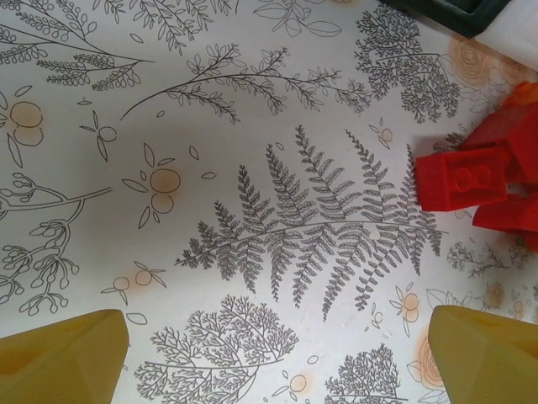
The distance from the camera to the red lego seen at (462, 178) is 0.182 metres.
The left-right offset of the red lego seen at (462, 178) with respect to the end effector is 0.105 metres right.
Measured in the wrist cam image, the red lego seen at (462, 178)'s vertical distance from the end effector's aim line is 0.004 metres up.
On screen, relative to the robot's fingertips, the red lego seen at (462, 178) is higher.
